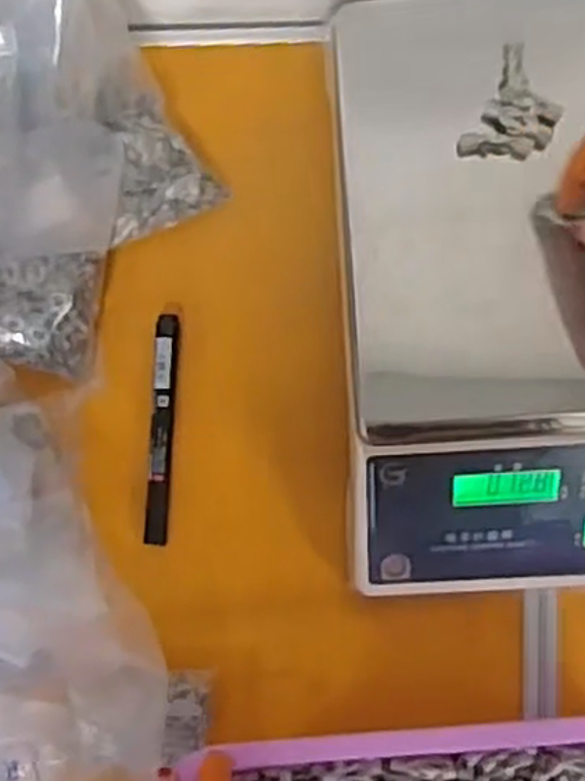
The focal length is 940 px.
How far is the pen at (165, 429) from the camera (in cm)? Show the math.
Edges: (169, 312), (153, 546)
True size across the line of sight ≈ 14.4 cm
Size in pixels = √((169 - 153)² + (546 - 312)²) = 235 px
Distance from the camera = focal length × true size / size in pixels = 940 × 14.4 / 235 = 57.6 cm
